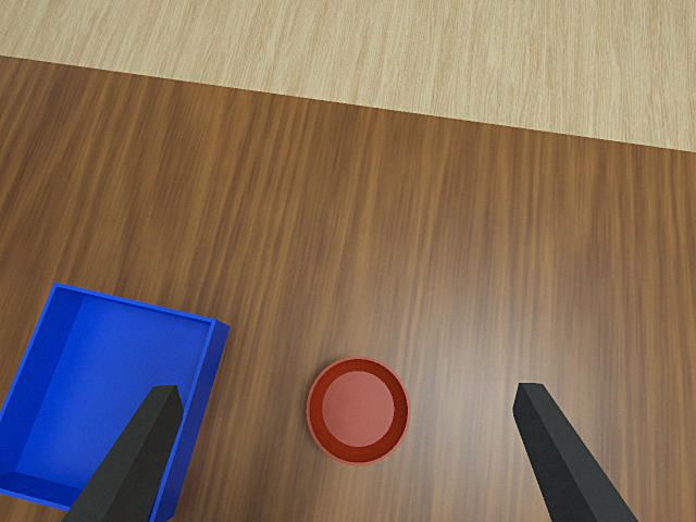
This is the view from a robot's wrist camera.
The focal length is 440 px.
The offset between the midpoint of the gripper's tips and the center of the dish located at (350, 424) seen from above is 0.014 metres.
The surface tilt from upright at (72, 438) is 90°.
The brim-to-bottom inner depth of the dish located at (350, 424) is 0.019 metres.
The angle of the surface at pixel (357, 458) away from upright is 24°.
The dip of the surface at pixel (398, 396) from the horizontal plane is 65°.
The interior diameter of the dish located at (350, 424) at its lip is 0.072 metres.
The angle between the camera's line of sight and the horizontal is 74°.
